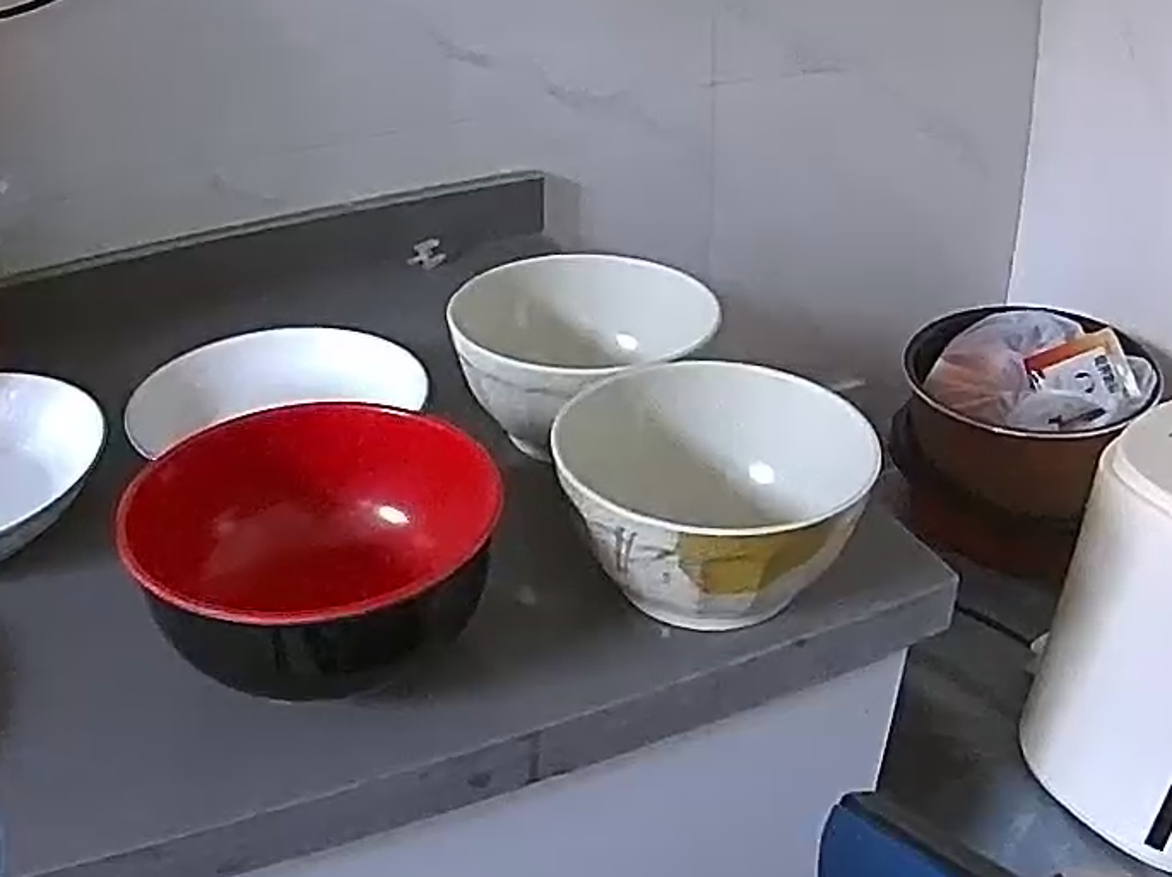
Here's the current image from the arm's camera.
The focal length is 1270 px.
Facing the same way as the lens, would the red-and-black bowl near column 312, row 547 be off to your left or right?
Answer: left
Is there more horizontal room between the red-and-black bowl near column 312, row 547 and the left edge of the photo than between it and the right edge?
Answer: no
